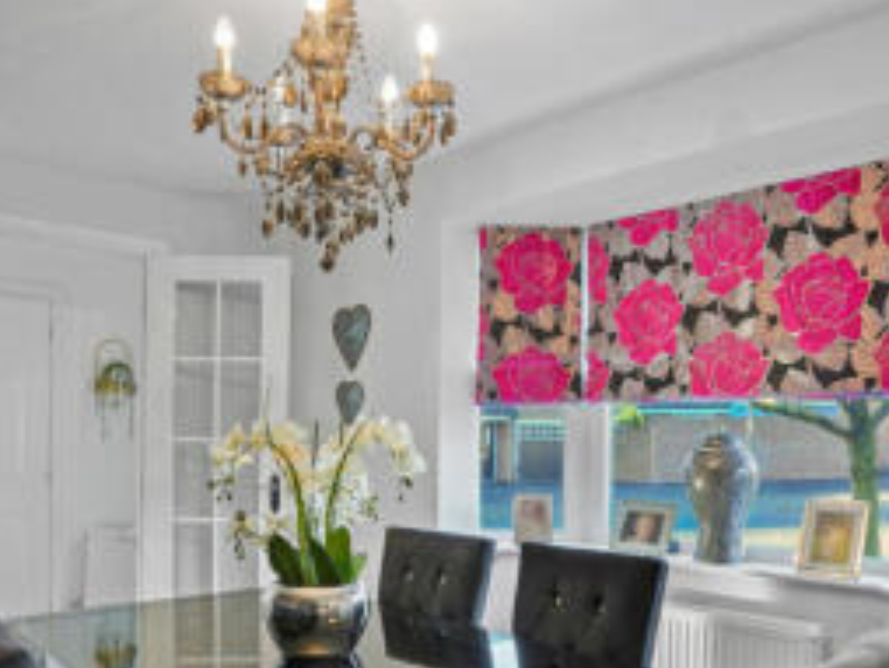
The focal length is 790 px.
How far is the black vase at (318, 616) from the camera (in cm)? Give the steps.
Edge pixels: (267, 621), (367, 621)
Real span: about 22.3 cm
Span in pixels = 367 - 267 = 100 px
Depth = focal length * real span / span in pixels = 790 * 22.3 / 100 = 176.2 cm
